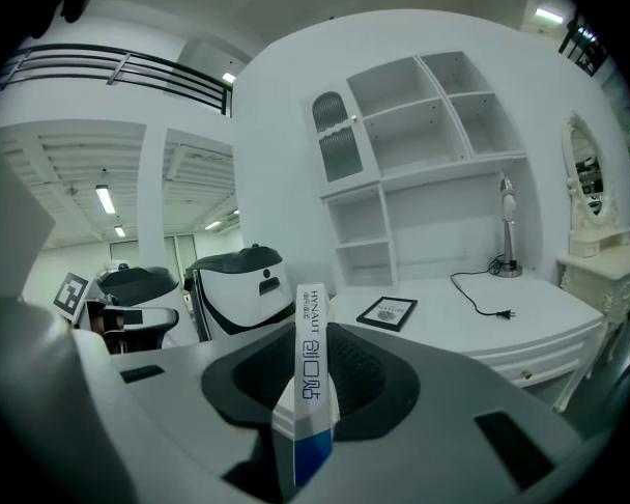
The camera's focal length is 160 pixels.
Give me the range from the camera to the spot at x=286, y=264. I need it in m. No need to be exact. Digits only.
1.30
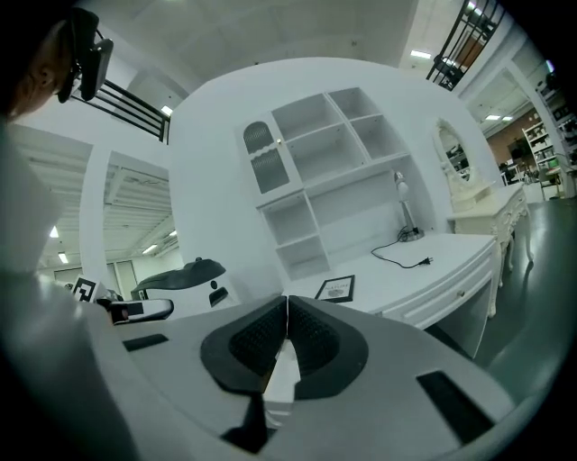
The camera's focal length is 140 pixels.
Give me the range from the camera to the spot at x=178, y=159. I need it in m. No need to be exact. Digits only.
1.28
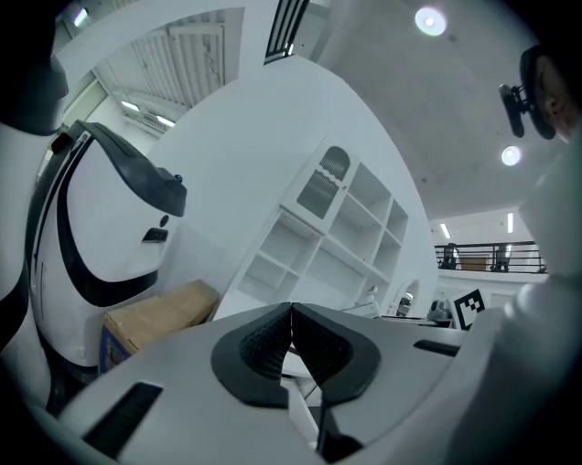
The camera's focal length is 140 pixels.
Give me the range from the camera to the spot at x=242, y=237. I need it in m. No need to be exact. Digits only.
0.86
